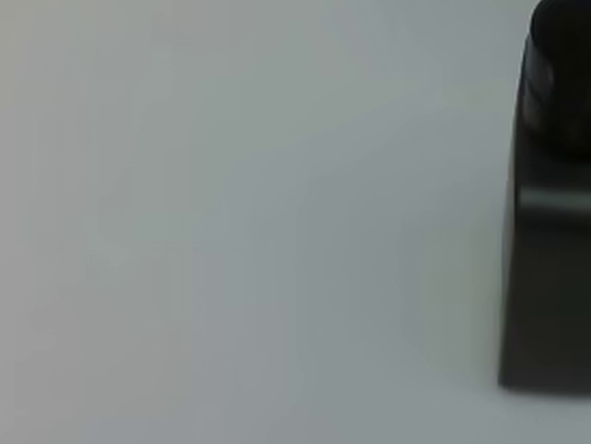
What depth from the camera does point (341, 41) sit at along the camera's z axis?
1.535ft

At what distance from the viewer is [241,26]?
0.475 m

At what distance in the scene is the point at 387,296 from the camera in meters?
0.405

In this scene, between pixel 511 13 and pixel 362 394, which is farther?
pixel 511 13

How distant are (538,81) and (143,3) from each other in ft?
0.730

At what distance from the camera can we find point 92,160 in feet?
1.455

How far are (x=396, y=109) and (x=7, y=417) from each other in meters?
0.163

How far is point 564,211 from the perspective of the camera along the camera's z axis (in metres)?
0.309

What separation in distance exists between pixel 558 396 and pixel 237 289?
10.5 centimetres

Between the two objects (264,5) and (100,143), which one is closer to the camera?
(100,143)

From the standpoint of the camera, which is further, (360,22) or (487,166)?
(360,22)

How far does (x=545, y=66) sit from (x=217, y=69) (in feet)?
0.630

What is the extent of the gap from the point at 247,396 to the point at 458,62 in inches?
5.85

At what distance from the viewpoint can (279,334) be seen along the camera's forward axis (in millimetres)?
400

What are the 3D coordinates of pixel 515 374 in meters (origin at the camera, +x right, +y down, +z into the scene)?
(0.064, 0.045, 0.372)

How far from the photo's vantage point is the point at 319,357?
39.4 cm

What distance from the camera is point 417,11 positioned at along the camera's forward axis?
47.4cm

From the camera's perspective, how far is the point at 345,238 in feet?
1.373

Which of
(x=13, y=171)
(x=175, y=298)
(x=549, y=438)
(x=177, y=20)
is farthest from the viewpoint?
(x=177, y=20)

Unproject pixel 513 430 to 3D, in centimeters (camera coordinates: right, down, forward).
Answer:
(6.4, 6.1, 37.5)

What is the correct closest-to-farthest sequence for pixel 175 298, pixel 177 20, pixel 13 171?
pixel 175 298, pixel 13 171, pixel 177 20

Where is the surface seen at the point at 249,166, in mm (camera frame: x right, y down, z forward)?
(-15, -19, 438)
